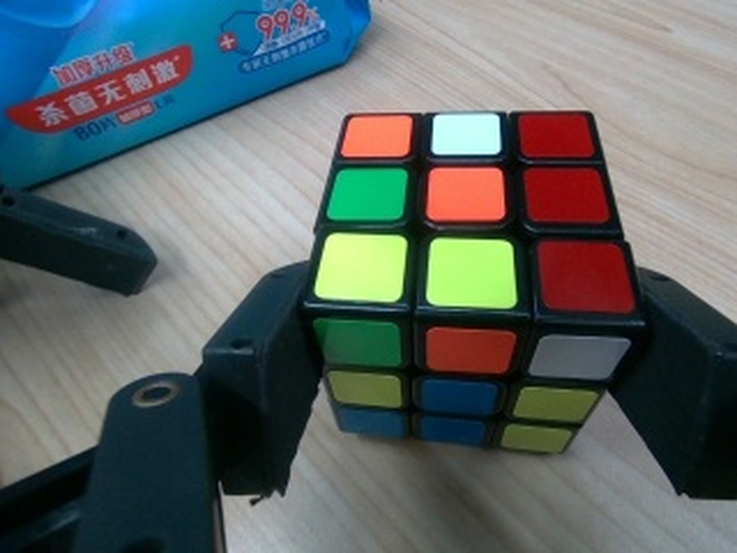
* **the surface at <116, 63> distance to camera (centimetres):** 17.5
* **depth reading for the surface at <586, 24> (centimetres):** 22.0
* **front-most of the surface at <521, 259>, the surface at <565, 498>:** surface at <521, 259>
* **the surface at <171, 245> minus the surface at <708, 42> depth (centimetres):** -2.8
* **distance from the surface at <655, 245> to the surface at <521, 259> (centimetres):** 10.3
